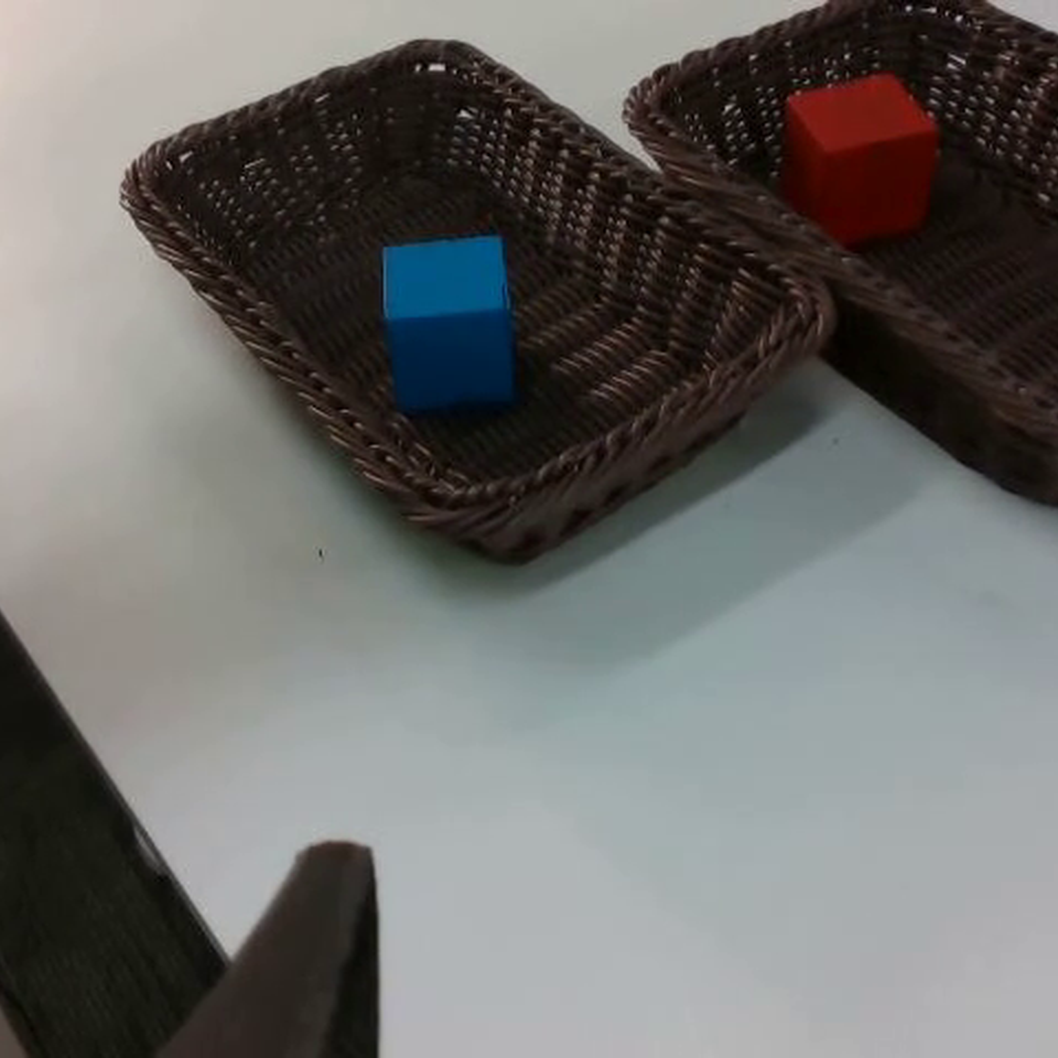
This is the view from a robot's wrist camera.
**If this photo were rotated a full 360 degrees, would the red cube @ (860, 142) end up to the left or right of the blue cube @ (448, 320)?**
right

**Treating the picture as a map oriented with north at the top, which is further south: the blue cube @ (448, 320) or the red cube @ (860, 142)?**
the blue cube

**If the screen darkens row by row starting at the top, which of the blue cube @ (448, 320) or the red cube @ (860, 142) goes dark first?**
the red cube

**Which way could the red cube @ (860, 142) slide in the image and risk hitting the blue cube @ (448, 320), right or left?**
left

